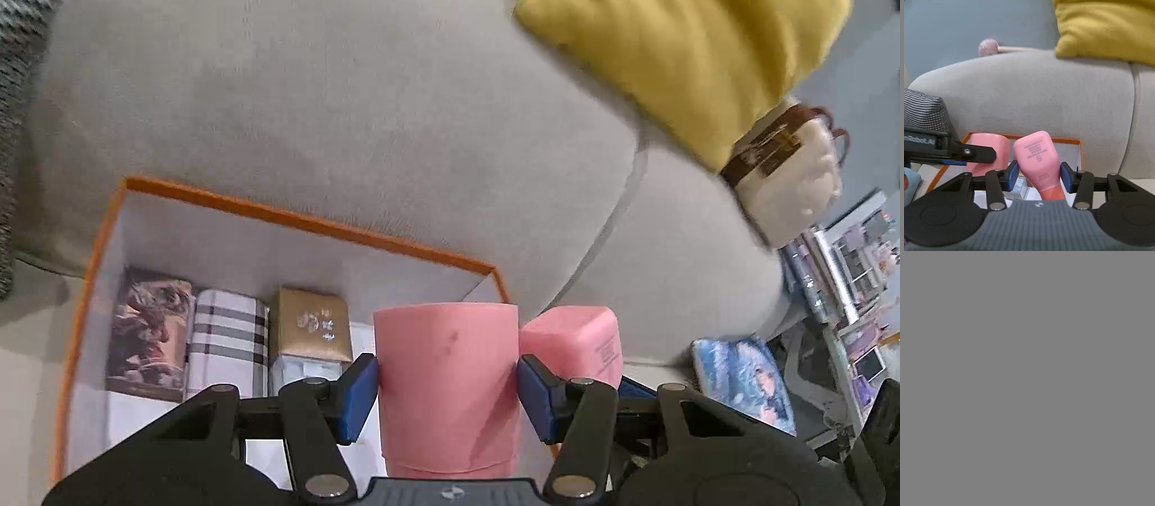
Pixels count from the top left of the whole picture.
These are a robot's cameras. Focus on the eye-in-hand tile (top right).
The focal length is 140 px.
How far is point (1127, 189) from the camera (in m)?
0.07
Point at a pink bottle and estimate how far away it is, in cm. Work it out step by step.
Location: (1036, 158)
Edges: (1023, 175), (1060, 162)
Apparent size = √((1060 - 1023)² + (175 - 162)²) = 39 px
Real size ≈ 3.6 cm
Distance from the camera = focal length × real size / apparent size = 140 × 3.6 / 39 = 12.9 cm
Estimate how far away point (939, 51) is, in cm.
41.4
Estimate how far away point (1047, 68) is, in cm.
27.8
